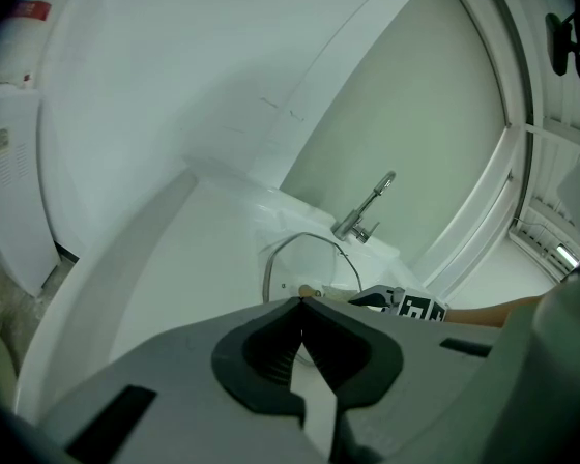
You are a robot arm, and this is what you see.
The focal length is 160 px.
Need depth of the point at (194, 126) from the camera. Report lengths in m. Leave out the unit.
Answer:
0.306
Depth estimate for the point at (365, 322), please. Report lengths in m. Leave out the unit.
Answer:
0.069
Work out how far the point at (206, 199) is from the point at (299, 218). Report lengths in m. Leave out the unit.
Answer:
0.268
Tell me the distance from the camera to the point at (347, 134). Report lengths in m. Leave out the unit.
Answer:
0.508
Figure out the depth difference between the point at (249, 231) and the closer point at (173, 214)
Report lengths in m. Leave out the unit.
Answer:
0.105
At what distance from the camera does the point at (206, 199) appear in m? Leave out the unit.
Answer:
0.327
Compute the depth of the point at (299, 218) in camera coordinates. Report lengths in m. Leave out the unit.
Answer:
0.478
